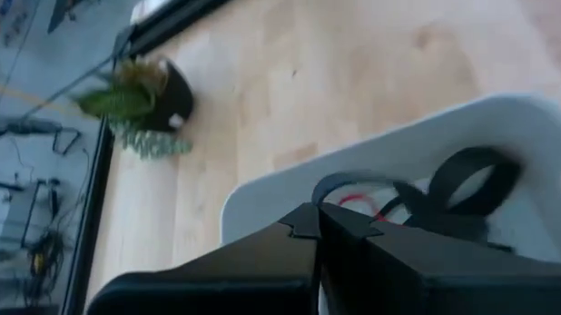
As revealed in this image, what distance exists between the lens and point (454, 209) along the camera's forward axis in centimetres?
19.2

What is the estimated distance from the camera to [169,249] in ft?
1.107

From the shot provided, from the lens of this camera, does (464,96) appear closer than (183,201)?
Yes

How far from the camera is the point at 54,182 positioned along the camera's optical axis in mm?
2503

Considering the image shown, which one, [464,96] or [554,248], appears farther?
[464,96]

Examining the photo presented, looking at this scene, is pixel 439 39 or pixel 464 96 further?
pixel 439 39

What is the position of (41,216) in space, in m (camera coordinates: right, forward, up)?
(-1.950, 2.404, -0.482)

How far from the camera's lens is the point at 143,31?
0.538 m

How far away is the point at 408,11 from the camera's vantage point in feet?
0.915

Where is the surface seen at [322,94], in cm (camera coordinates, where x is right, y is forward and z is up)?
(4.3, 29.8, 6.3)

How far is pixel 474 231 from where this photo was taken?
187mm

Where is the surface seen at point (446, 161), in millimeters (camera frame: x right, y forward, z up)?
(106, 185, -2)

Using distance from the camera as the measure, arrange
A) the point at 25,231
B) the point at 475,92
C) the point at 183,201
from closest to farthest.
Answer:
the point at 475,92 < the point at 183,201 < the point at 25,231

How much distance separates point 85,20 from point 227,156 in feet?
13.568

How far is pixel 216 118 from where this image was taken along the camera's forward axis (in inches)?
14.64

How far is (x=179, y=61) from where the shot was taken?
46.4cm

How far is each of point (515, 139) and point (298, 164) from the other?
0.398 feet

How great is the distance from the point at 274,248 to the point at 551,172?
0.174m

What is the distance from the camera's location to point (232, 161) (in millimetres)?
331

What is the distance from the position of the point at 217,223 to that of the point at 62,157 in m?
2.938

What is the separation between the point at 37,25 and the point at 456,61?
5853 mm

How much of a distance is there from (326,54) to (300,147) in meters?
0.106

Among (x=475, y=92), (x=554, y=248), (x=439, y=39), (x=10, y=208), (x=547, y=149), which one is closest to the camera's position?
(x=547, y=149)
